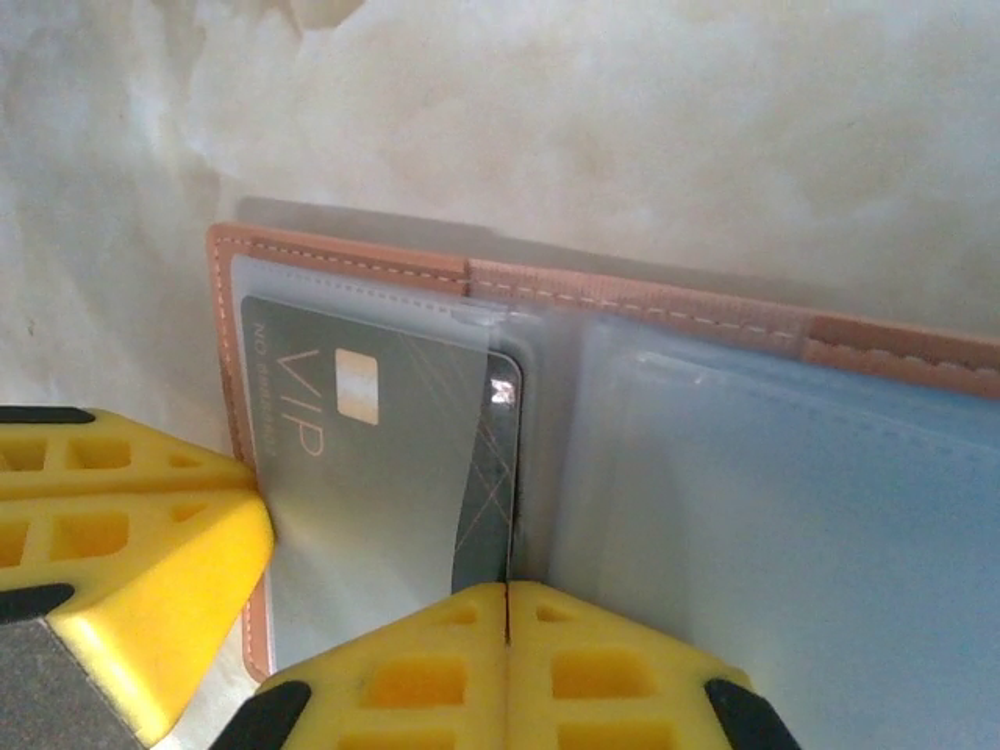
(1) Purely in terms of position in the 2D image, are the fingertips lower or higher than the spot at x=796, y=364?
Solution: lower
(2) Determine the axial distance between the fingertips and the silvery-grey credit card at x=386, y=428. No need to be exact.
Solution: 2cm
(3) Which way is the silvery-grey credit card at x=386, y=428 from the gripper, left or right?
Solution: left
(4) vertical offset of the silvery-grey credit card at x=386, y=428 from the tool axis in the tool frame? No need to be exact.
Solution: up: 2cm
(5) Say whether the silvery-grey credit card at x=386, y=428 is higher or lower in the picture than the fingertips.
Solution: higher
